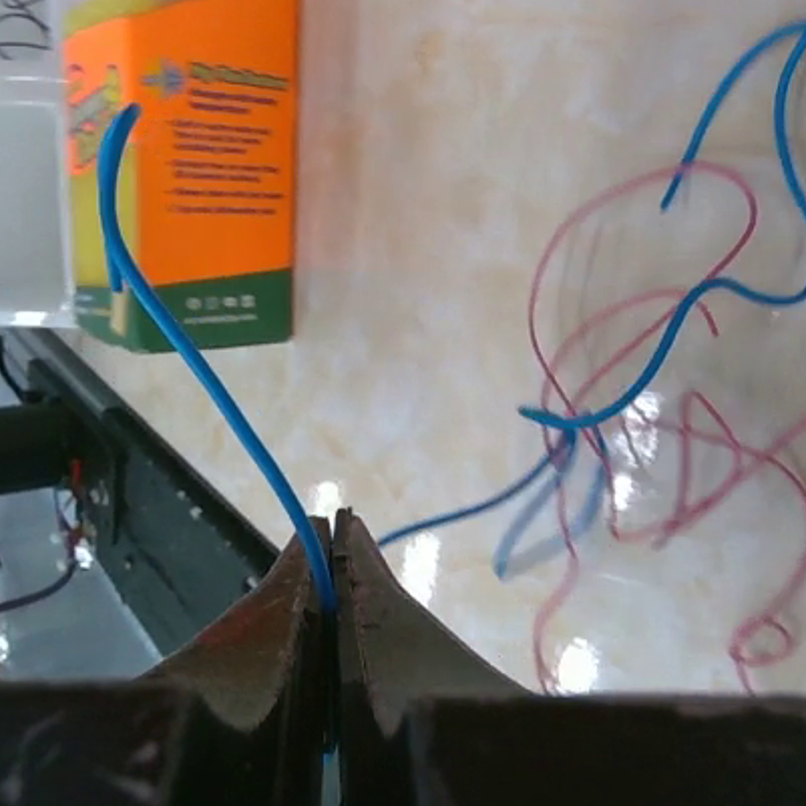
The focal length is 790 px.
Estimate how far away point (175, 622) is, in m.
0.454
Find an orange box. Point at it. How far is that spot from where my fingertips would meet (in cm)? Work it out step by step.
Where the fingertips would meet: at (333, 529), depth ≈ 14.9 cm
Orange box: at (204, 63), depth ≈ 26.9 cm
Forward = object depth − fingertip depth = 26.9 − 14.9 = 12.0 cm
Right of the fingertips ≈ -4.8 cm
Down from the fingertips ≈ -14.4 cm
Distance = √(forward² + right² + down²) = √(12.0² + (-4.8)² + (-14.4)²) = 19.3 cm
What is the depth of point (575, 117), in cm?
19.9
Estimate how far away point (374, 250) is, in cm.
27.2
